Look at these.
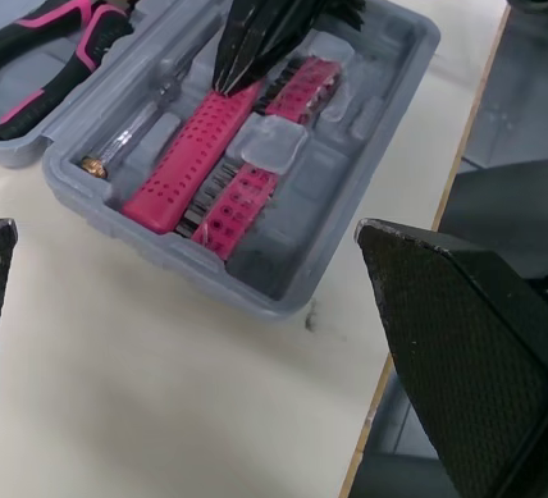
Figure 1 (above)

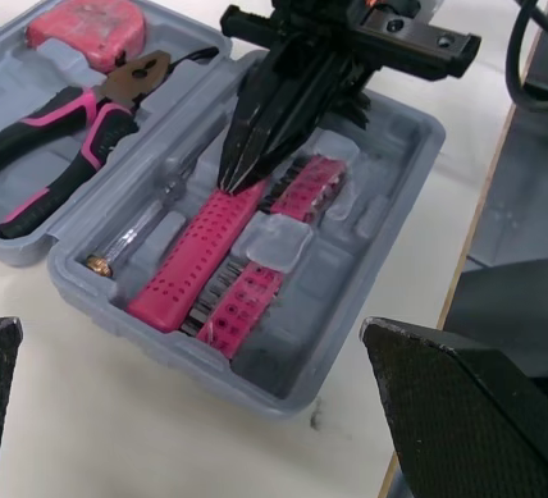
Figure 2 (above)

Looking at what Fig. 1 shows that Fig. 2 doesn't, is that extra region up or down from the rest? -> Down.
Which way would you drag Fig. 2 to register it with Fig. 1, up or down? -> Up.
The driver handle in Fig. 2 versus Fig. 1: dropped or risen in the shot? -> Dropped.
